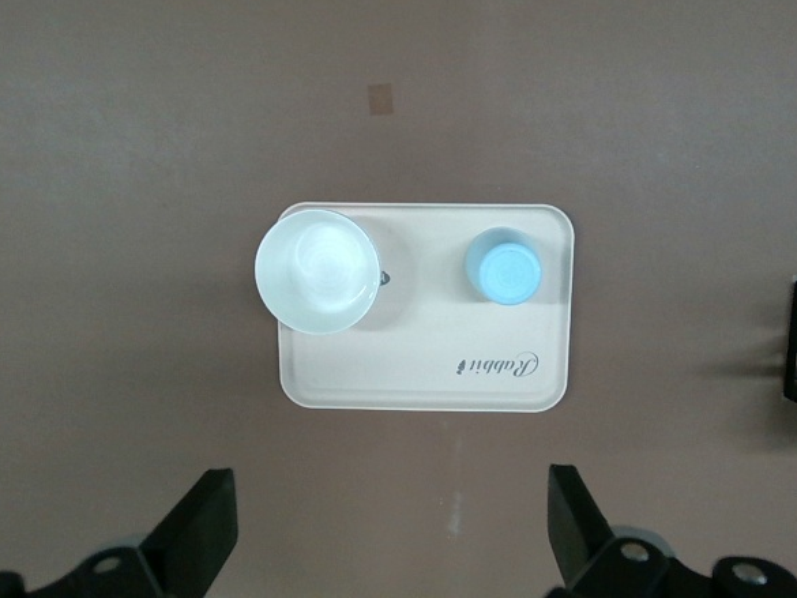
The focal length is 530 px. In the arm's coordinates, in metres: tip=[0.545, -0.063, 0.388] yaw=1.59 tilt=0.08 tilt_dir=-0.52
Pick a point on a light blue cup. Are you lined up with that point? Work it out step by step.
Light blue cup: at (503, 267)
Going straight down, the gripper lands at: (434, 276)
Gap right in the picture ~ 0.062 m
Gap up in the picture ~ 0.021 m
Picture right, in the arm's axes = (cos(yaw), sin(yaw)) = (cos(1.59), sin(1.59)) = (-0.019, 1.000)
Picture up, in the arm's axes = (-sin(yaw), cos(yaw)) = (-1.000, -0.019)
Move = gap right * picture right + gap up * picture up = 0.062 * (-0.019, 1.000) + 0.021 * (-1.000, -0.019) = (-0.022, 0.062) m
Target = tip + move = (0.545, -0.063) + (-0.022, 0.062) = (0.523, -0.001) m
Distance to move = sqrt((-0.022)**2 + 0.062**2) = 0.066 m
Lined up (within 0.02 m)? 0.066 >= 0.02, so no
